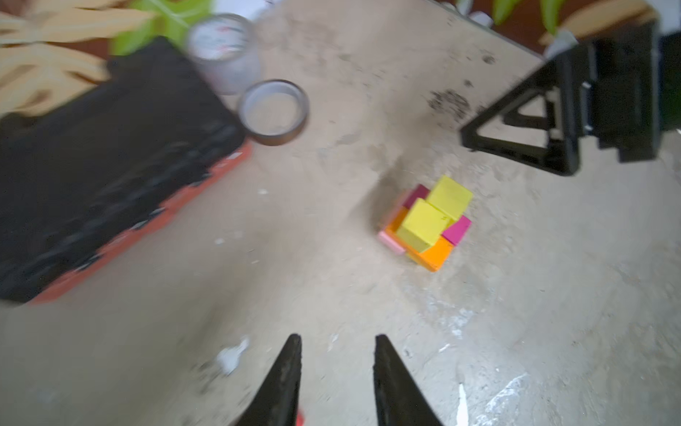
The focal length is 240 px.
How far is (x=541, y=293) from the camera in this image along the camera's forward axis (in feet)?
0.840

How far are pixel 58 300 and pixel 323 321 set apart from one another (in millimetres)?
280

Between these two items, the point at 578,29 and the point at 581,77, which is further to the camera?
the point at 578,29

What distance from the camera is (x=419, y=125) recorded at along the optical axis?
1.074 feet

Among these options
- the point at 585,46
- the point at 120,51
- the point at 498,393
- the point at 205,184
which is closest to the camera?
the point at 585,46

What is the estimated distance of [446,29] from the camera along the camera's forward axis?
1.282 ft

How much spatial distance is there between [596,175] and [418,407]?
389 mm

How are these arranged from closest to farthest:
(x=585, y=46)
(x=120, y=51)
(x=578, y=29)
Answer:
1. (x=585, y=46)
2. (x=120, y=51)
3. (x=578, y=29)

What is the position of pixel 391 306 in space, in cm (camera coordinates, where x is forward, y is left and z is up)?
(25.1, -5.2, -9.0)

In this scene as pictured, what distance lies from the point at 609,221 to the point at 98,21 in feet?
2.101

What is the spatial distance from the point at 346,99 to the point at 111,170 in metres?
0.280

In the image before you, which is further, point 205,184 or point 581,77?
point 205,184

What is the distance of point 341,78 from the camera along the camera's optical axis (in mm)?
356

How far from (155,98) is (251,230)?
17.5 cm

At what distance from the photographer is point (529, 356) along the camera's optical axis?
0.237 metres

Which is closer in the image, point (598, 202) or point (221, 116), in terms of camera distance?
point (221, 116)

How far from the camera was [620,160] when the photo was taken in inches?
5.43

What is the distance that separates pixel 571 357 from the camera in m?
0.237

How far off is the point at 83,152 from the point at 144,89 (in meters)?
0.089

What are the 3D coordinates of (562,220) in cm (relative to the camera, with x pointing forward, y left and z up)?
(28.2, -25.4, -0.8)

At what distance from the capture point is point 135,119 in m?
0.261

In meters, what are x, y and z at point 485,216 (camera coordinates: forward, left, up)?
(0.284, -0.167, -0.004)

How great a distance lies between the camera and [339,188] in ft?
0.971
